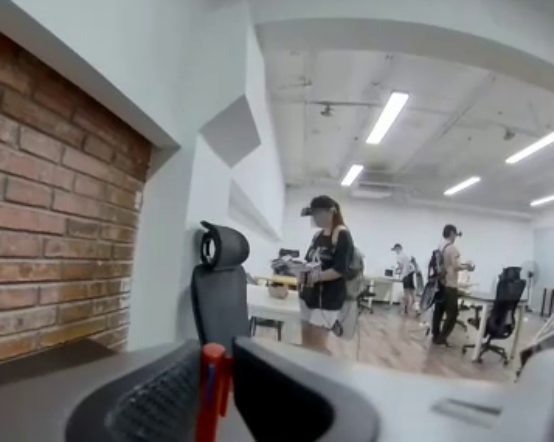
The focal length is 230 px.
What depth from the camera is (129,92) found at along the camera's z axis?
0.46 m

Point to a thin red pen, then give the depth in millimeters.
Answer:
[207, 414], 97 millimeters

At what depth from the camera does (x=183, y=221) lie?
28.16 inches

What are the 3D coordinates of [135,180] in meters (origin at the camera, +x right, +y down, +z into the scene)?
(-0.477, -0.146, 0.695)

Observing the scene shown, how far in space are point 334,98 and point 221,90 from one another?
272.6 cm

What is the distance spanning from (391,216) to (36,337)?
5.98 meters

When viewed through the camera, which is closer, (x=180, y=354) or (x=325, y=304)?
(x=180, y=354)

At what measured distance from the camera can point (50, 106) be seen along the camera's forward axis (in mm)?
339

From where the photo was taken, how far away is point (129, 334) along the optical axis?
0.67 m

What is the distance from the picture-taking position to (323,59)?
234.2 cm

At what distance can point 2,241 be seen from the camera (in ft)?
0.83

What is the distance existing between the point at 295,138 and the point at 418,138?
220.0 centimetres

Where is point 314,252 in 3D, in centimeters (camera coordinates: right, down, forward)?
(28.3, 23.1, 179.7)

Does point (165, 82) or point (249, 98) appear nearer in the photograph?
point (165, 82)

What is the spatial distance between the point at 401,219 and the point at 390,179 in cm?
93.2

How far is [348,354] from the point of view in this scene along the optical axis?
2.61 m

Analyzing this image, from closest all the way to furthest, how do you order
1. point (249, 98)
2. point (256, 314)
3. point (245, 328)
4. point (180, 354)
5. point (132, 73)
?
point (180, 354) < point (132, 73) < point (249, 98) < point (245, 328) < point (256, 314)

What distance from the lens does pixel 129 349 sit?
66.1cm
